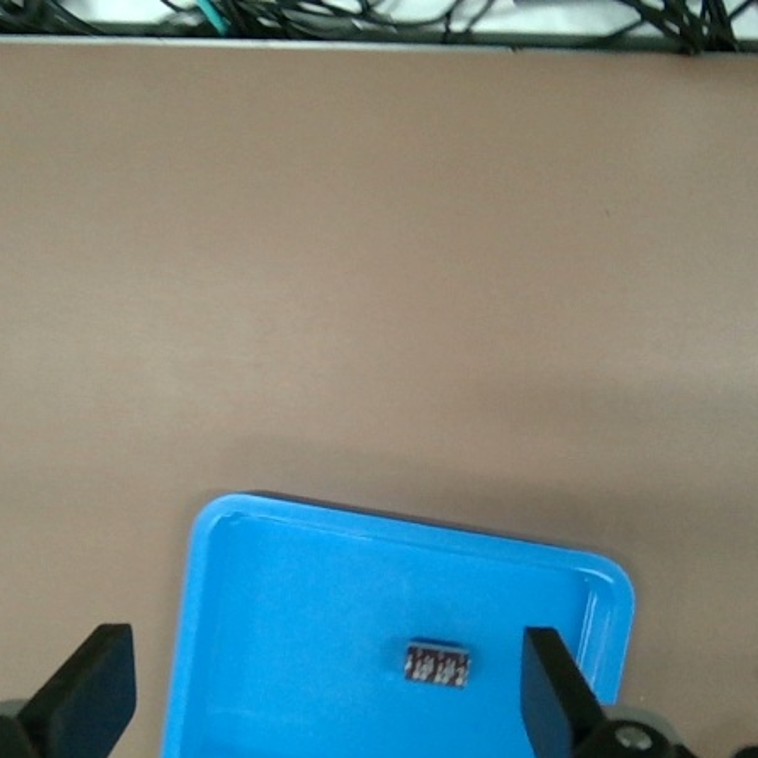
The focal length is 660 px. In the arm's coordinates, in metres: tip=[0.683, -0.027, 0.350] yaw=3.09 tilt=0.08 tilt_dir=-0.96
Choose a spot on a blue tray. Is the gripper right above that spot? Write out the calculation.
Blue tray: at (298, 718)
Going straight down, the gripper lands at: (380, 484)
Offset right in the image ≈ -0.070 m
Offset up in the image ≈ -0.190 m
Image right, in the arm's axes = (cos(yaw), sin(yaw)) = (cos(3.09), sin(3.09)) = (-0.999, 0.052)
Image up, in the arm's axes = (-sin(yaw), cos(yaw)) = (-0.052, -0.999)
Move = offset right · image right + offset up · image up = -0.070 · (-0.999, 0.052) + (-0.190) · (-0.052, -0.999) = (0.080, 0.186) m
New position = tip + move = (0.683, -0.027) + (0.080, 0.186) = (0.763, 0.159) m
Distance to move = √(0.080² + 0.186²) = 0.202 m
Lined up (within 0.02 m)? 0.202 ≥ 0.02, so no
